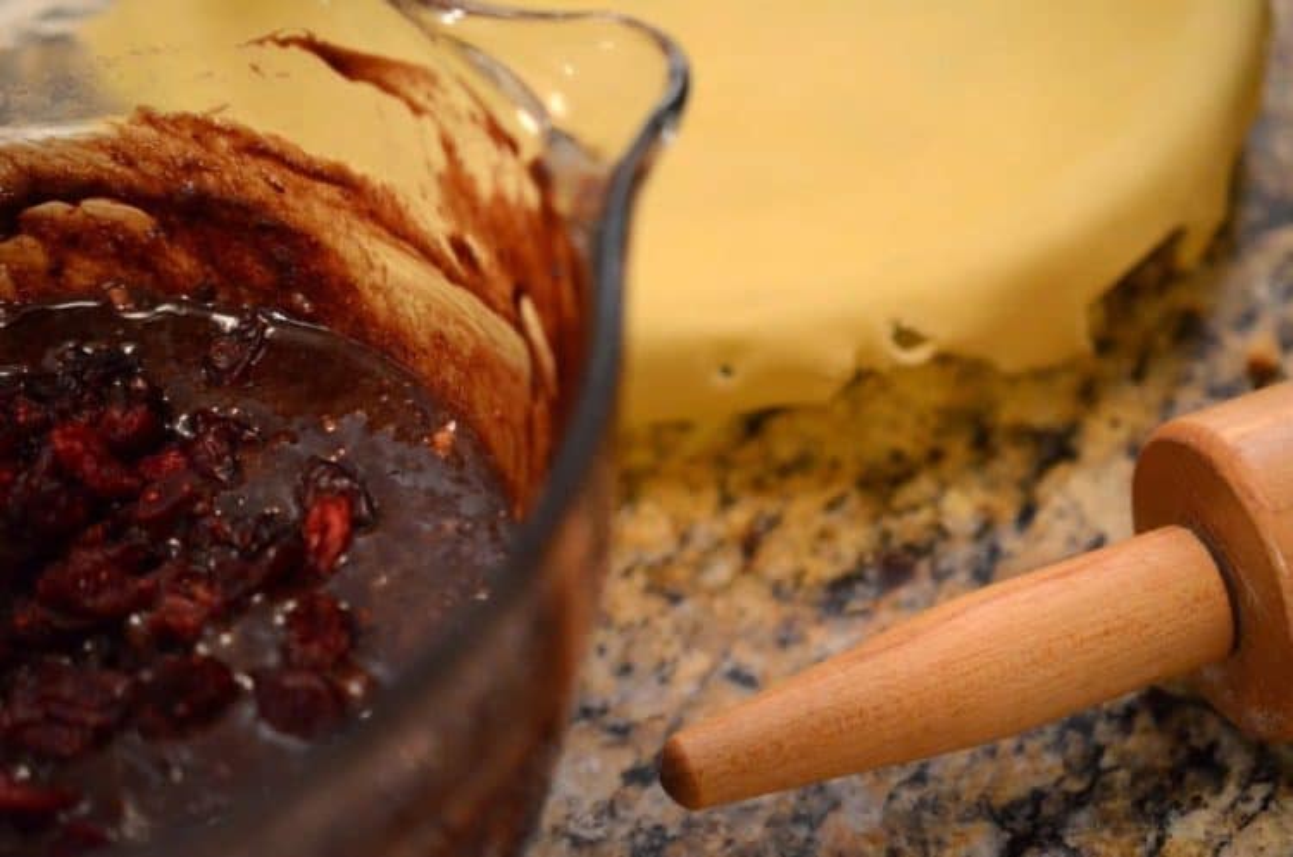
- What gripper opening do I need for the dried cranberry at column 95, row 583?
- Approx. 9 millimeters
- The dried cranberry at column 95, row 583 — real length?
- Approx. 15 millimeters
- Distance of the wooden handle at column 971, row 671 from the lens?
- Approx. 313 millimeters
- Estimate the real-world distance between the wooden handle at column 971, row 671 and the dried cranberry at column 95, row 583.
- Approx. 117 millimeters
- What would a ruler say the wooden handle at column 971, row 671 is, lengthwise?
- Approx. 81 millimeters
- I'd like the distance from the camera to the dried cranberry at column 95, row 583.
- Approx. 296 millimeters
